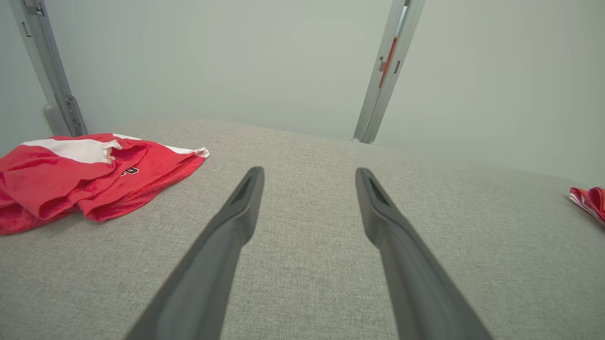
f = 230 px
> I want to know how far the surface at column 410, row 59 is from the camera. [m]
0.649 m
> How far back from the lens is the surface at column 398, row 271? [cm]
6.4 cm
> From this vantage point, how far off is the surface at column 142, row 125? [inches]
16.2 in
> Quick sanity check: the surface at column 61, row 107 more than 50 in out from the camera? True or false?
false
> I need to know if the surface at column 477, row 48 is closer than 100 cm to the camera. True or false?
true
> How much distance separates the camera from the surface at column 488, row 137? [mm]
756 mm
